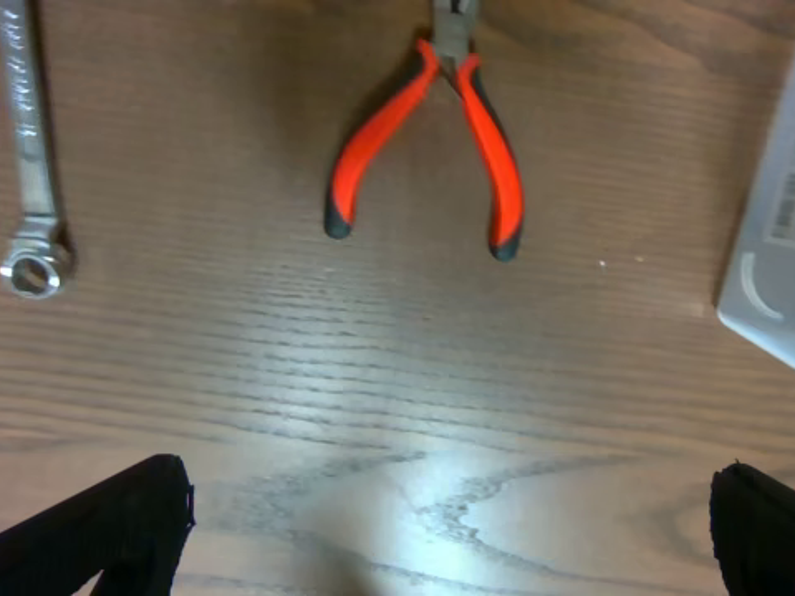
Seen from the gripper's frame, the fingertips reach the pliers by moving 0.3 centimeters to the left, 6.5 centimeters up and 15.9 centimeters forward.
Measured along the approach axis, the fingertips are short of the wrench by 11.8 centimeters.
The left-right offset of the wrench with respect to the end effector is 15.7 centimeters to the left.
